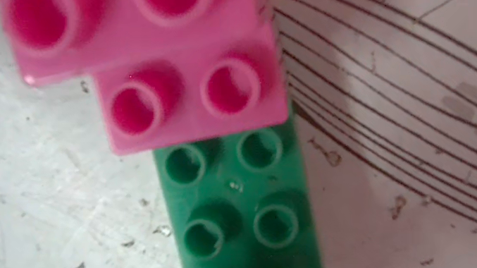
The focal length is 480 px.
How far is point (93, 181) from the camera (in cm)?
12.7
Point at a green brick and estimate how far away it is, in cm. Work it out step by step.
Pixel: (234, 183)
Endpoints: (176, 240), (310, 209)
Size in the image = sqrt((310 - 176)^2 + (240 - 209)^2) = 138 px
Physical size: about 3.0 cm
Depth = focal length * physical size / size in the image = 480 * 3.0 / 138 = 10.4 cm
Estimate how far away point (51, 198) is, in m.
0.13
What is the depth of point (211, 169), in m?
0.10
